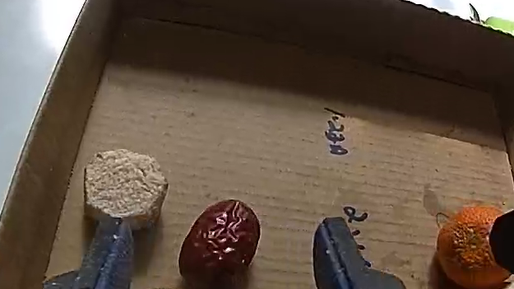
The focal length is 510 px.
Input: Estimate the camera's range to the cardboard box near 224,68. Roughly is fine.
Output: roughly 212 millimetres
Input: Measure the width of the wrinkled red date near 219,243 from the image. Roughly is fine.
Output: roughly 23 millimetres
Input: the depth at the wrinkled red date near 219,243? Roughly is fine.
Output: roughly 149 millimetres
